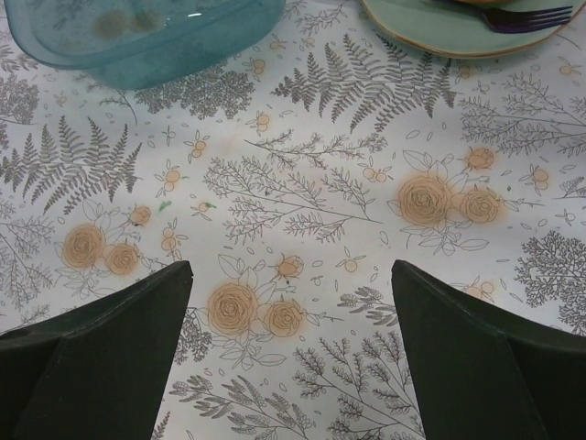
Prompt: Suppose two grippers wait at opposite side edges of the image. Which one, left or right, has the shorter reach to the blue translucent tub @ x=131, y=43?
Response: left

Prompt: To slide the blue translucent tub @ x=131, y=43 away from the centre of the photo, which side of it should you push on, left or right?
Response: right

